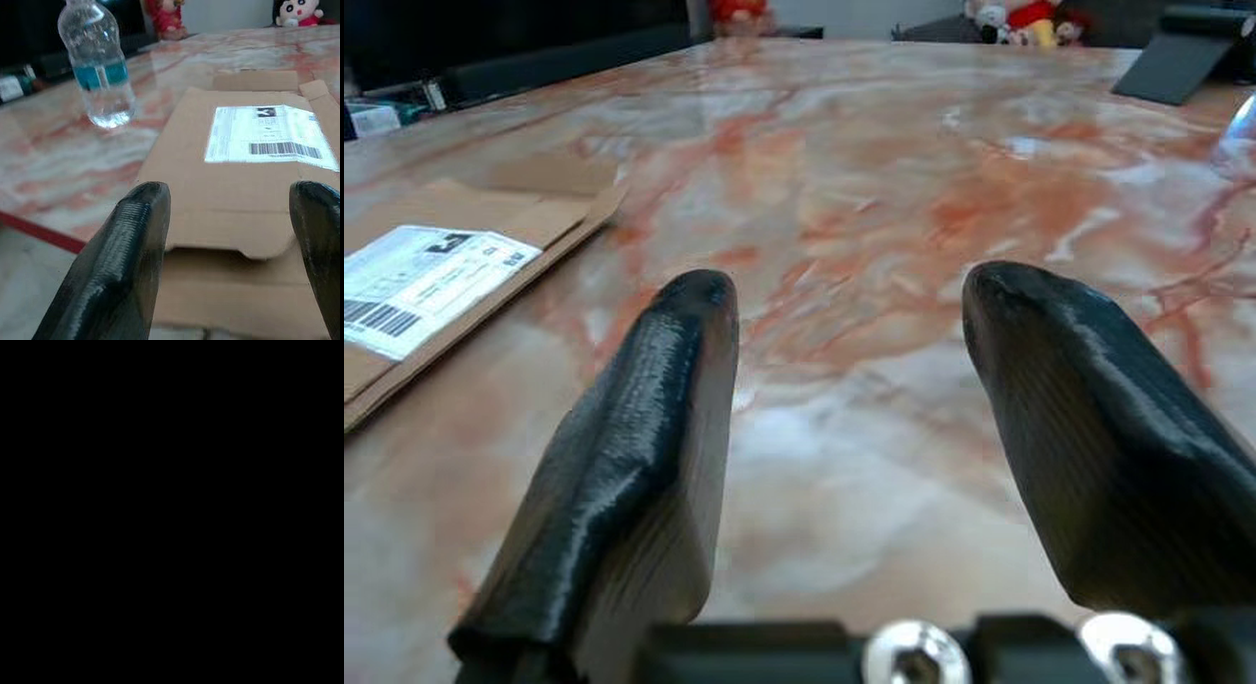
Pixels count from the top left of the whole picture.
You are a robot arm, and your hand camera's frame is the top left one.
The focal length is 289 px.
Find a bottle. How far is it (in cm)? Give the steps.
Pixel: (96, 68)
Edges: (72, 70), (122, 52)
Size in the image = √((122 - 72)² + (70 - 52)²) = 53 px
Actual size ≈ 5.2 cm
Distance = focal length × actual size / size in the image = 289 × 5.2 / 53 = 28.4 cm
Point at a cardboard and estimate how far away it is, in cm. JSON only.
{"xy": [263, 183], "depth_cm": 16.8}
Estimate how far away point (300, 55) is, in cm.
48.7
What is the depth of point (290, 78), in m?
0.338
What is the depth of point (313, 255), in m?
0.084
